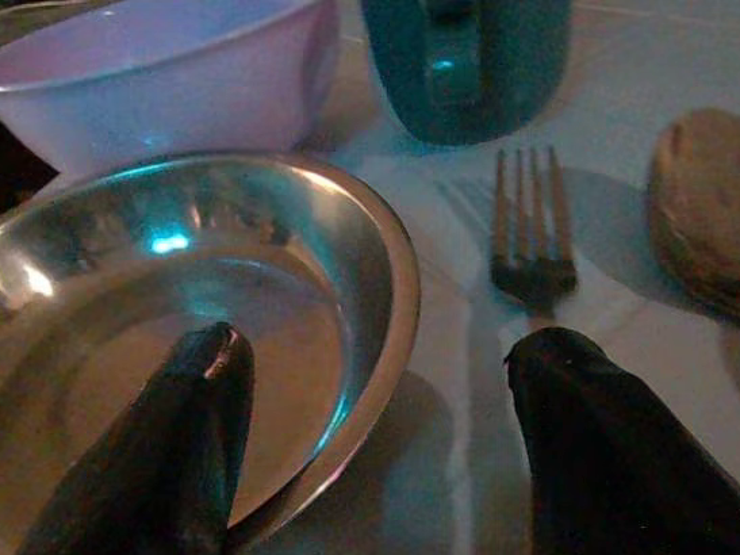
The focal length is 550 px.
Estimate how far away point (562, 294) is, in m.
0.142
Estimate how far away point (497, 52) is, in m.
0.173
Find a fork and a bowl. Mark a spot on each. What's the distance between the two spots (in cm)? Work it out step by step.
Fork: pixel (530, 257), depth ≈ 14.8 cm
Bowl: pixel (127, 81), depth ≈ 16.8 cm
Gap in the image plane ≈ 13.1 cm
Depth gap = 16.8 - 14.8 = 2.0 cm
Straight-line distance = √(gap in the image plane² + depth gap²) = √(13.1² + 2.0²) = 13.3 cm
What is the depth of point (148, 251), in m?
0.188
